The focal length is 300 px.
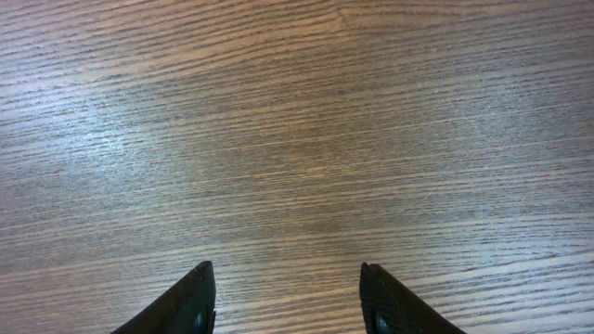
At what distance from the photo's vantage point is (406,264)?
150 millimetres

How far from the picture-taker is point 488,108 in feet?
0.455

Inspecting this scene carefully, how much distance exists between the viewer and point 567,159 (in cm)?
14.0

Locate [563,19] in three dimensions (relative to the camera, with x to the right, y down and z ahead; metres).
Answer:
(0.119, -0.065, 0.132)

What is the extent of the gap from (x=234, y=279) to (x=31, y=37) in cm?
15.3

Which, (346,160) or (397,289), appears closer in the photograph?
(397,289)

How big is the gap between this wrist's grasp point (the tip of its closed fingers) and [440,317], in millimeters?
45

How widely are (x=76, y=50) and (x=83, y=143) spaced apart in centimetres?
4.4

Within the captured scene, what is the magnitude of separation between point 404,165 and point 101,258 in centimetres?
16.1

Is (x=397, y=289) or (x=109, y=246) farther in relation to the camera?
(x=109, y=246)

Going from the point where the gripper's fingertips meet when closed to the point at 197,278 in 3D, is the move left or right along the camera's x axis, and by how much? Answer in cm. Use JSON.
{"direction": "left", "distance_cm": 2.5}

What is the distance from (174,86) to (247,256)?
9.1 cm

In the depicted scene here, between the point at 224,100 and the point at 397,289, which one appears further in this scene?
the point at 224,100

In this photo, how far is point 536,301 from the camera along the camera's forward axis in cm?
15.1

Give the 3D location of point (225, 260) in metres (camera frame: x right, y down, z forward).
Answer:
(-0.035, 0.048, 0.153)

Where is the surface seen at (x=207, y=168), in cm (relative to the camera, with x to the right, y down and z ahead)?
(-4.2, 0.1, 14.7)

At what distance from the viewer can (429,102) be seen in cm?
13.9

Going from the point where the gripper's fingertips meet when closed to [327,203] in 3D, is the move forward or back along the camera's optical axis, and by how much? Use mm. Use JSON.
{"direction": "forward", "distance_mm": 53}

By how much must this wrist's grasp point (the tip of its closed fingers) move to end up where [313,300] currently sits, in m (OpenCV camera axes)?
(0.010, 0.034, 0.060)

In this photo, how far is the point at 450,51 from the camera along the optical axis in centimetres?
13.6

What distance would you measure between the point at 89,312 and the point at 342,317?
135 mm

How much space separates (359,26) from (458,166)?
0.080 meters

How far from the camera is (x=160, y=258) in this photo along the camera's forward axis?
0.506 ft

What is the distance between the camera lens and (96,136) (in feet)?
0.482

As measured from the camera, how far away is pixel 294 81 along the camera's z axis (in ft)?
0.460
